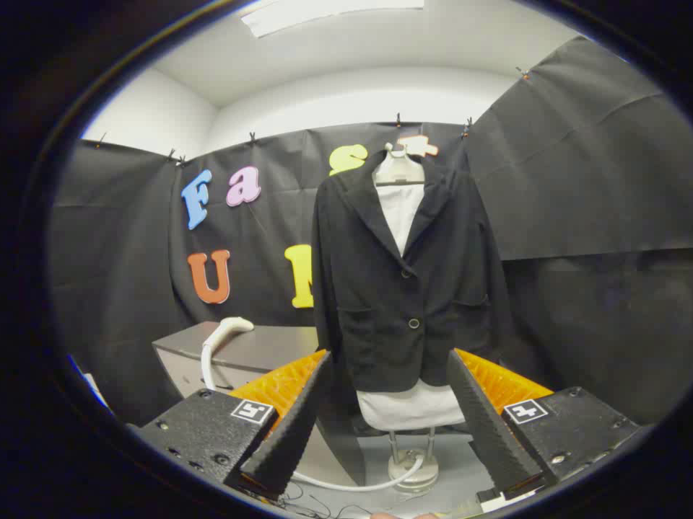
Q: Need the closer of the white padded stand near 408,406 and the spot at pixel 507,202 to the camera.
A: the white padded stand near 408,406
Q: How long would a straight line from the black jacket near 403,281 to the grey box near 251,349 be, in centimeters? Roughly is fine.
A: 44 cm
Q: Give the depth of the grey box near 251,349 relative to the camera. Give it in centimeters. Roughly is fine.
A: 53 cm
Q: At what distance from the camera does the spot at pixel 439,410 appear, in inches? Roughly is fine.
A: 16 in
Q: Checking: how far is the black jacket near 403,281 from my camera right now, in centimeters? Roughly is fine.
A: 48 cm
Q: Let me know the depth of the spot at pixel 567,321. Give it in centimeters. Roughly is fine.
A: 40 cm
